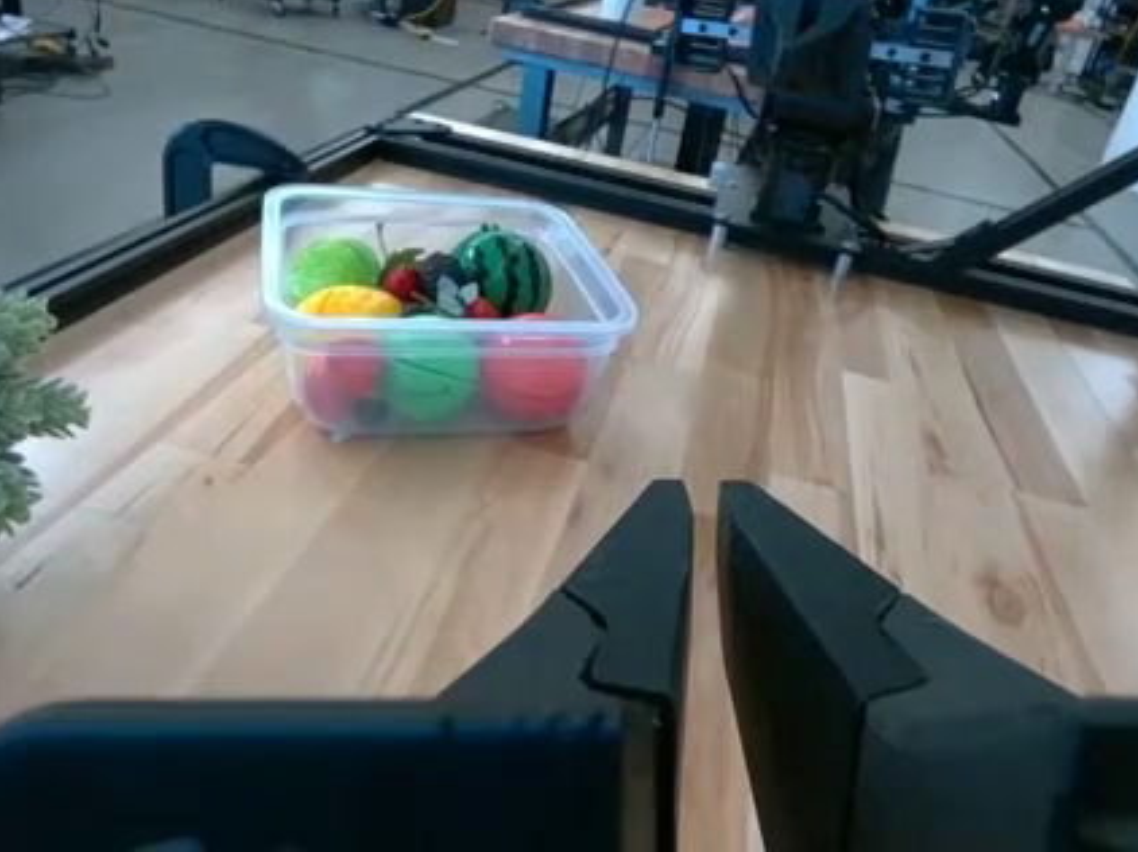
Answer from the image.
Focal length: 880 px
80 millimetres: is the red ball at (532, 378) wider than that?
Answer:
No
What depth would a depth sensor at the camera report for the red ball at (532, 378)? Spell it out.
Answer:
Four hundred four millimetres
